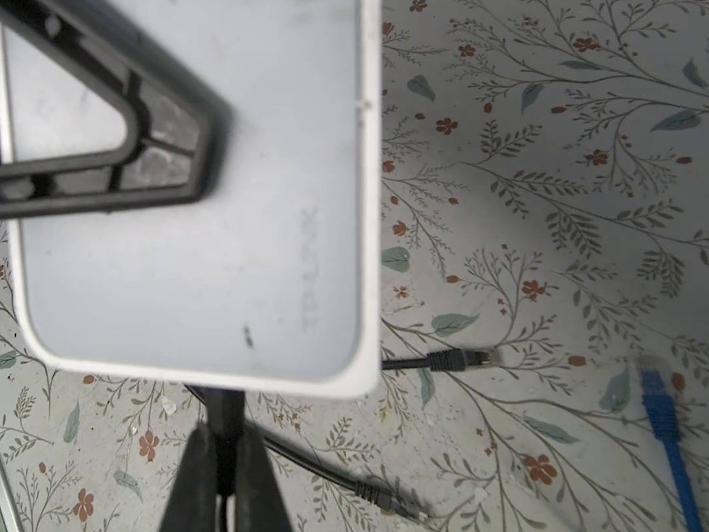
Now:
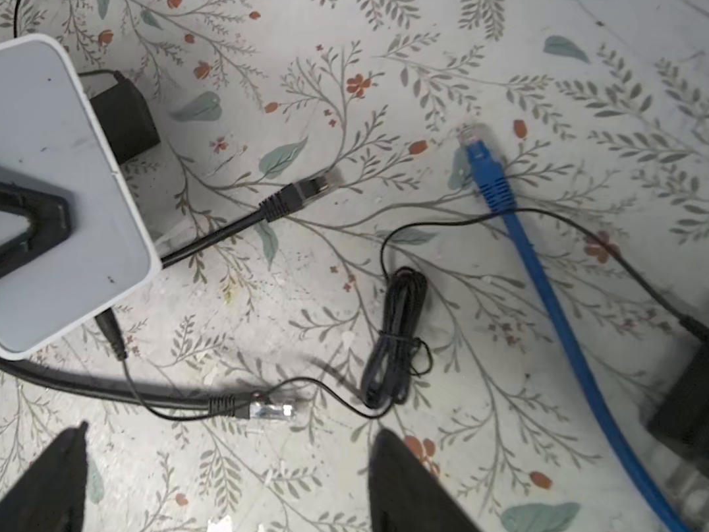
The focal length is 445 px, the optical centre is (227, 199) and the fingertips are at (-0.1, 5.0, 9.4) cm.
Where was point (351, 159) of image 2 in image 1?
[514, 347]
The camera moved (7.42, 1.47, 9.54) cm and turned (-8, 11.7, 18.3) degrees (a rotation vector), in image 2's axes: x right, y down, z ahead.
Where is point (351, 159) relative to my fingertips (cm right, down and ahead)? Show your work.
Same point in image 1: (514, 347)
Lens distortion: small
Without the rotation = (514, 347) rotated by (8, -11.7, -18.3) degrees = (413, 199)
Parallax in x = 413 - 351 = 62 px
Pixels from centre = 413 - 227 = 186 px
Depth = (focal length * move right - pixels from centre * move ahead) / parallax = (445 * 7.42 - 186 * 9.54) / 62 = (3301.9 - 1774.44) / 62 = 1527.46 / 62 = 24.6 cm
Right of the camera = (x - centre x) * depth / focal length = (351 - 227) * 24.6 / 445 = 6.9 cm
Down from the camera = (y - centre y) * depth / focal length = (159 - 199) * 24.6 / 445 = -2.2 cm
Offset = (right, down, depth) - fingertips = (6.9, -2.2, 24.6) - (-0.1, 5.0, 9.4) = (7.0, -7.2, 15.2) cm
Between the fingers? no
